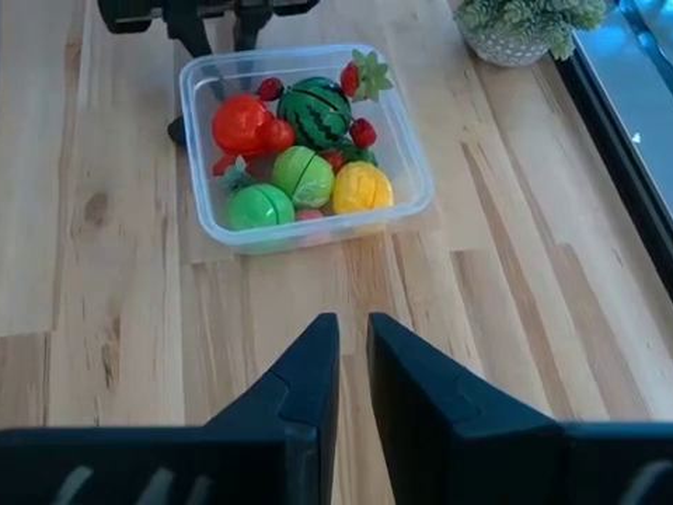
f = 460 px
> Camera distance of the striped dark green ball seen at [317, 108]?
Roughly 380 mm from the viewpoint.
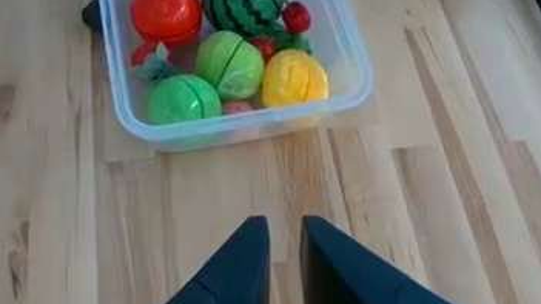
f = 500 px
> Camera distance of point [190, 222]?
Roughly 362 mm from the viewpoint.
